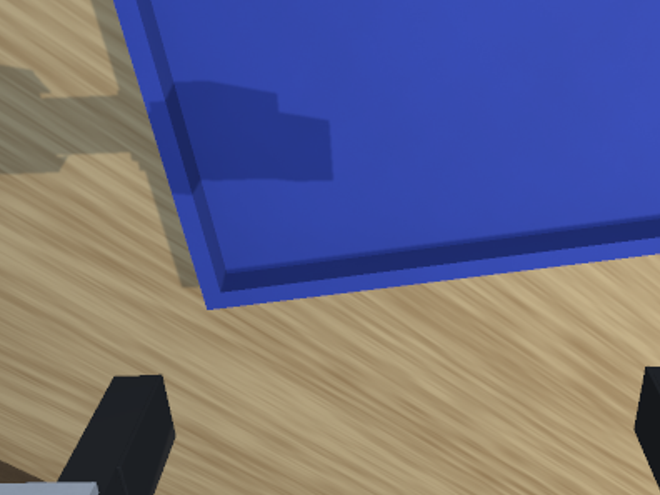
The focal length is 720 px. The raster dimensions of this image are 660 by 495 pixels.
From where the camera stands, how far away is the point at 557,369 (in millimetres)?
302

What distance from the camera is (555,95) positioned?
0.246 metres

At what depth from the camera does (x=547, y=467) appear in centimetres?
32.8

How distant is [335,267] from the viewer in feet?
0.901

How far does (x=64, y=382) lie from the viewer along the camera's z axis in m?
0.318

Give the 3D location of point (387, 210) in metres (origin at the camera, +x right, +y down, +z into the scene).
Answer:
(0.022, -0.014, 0.270)

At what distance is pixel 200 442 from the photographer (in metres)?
0.330

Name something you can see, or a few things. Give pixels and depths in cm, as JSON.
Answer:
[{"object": "tray", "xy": [510, 67], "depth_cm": 24.3}]

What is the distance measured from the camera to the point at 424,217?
270mm

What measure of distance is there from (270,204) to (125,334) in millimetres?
88

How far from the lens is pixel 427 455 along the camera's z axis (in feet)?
1.076

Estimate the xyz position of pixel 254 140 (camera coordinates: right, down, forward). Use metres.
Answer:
(-0.027, -0.038, 0.260)
